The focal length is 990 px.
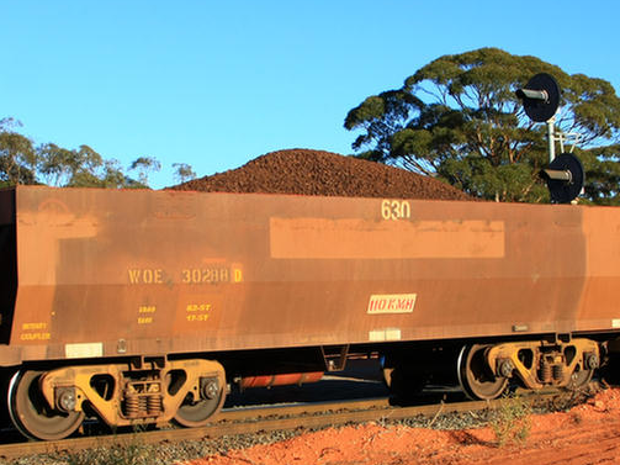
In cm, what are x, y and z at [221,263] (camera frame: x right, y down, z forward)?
(-105, 37, 1170)

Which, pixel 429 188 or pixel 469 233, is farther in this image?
pixel 429 188

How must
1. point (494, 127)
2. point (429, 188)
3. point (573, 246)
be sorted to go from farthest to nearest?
1. point (494, 127)
2. point (429, 188)
3. point (573, 246)

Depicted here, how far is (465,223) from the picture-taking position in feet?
44.6

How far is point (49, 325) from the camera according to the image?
10.8 metres

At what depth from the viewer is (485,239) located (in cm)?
1375

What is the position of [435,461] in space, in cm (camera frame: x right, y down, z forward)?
(116, 211, 897)

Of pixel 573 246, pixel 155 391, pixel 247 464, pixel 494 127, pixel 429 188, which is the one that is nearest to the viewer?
pixel 247 464

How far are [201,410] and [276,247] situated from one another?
228 centimetres

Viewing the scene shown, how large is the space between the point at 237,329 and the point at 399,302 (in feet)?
7.86

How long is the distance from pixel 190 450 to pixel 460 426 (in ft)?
11.0

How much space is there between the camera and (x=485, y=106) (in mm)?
43838

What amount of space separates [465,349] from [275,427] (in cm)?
379

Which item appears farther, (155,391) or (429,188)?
(429,188)

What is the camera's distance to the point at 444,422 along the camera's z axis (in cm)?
1202

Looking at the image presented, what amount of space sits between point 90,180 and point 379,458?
97.4 feet

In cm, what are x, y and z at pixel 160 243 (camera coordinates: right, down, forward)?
(-171, 13, 1133)

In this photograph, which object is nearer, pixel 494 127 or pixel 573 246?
pixel 573 246

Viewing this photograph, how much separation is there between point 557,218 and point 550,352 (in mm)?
2091

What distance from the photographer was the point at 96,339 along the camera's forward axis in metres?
11.1

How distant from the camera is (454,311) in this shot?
1366 cm

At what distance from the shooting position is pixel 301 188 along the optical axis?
3044cm

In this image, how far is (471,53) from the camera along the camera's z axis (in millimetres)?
45538
